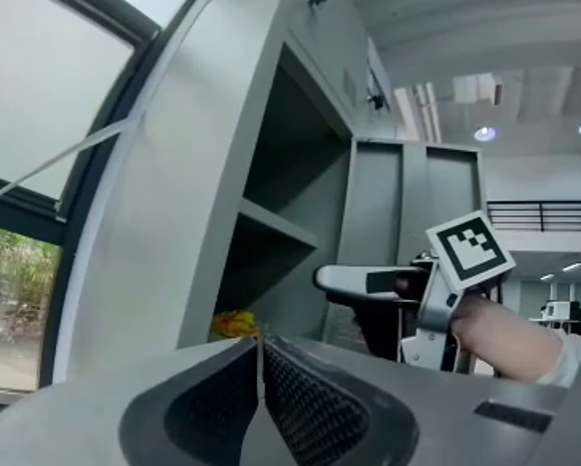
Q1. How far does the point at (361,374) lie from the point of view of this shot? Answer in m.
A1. 0.074 m.

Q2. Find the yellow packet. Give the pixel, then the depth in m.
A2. (232,324), 0.407 m

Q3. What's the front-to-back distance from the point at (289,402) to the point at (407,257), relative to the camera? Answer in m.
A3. 0.303 m.

